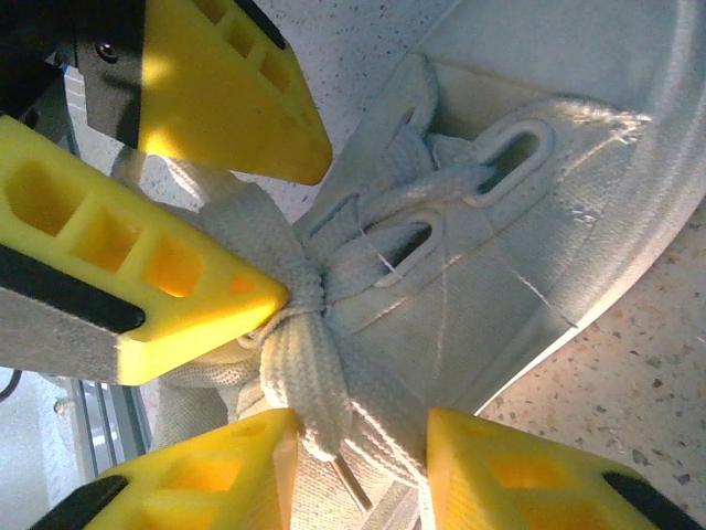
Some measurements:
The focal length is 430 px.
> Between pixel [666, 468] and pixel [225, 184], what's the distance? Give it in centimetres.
approx 14.2 centimeters
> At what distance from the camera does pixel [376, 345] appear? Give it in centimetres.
About 10.2 centimeters from the camera.
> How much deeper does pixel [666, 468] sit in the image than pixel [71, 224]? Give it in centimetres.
Depth difference is 4.5 centimeters.
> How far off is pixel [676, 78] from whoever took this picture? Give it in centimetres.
I'd estimate 8.9 centimeters.
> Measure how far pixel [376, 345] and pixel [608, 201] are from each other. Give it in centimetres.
6.1 centimeters or so.
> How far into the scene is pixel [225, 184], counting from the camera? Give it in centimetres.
Roughly 11.8 centimeters.
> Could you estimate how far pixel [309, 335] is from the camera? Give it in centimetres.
I'd estimate 9.9 centimeters.
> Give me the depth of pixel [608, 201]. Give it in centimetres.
About 9.4 centimeters.
